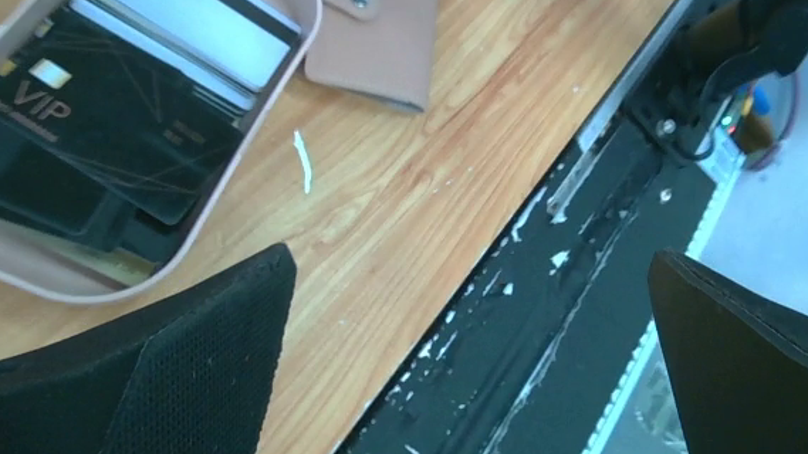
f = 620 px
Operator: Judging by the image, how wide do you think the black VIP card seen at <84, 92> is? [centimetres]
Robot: For the black VIP card seen at <84, 92>, the width is 5.9 centimetres.
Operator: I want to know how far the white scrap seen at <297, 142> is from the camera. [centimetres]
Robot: The white scrap seen at <297, 142> is at a depth of 32.4 centimetres.
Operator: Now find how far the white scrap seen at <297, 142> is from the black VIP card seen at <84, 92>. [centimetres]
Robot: Going straight from the black VIP card seen at <84, 92> to the white scrap seen at <297, 142> covers 10.0 centimetres.
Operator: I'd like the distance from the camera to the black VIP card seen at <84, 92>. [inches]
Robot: The black VIP card seen at <84, 92> is at a depth of 10.0 inches.
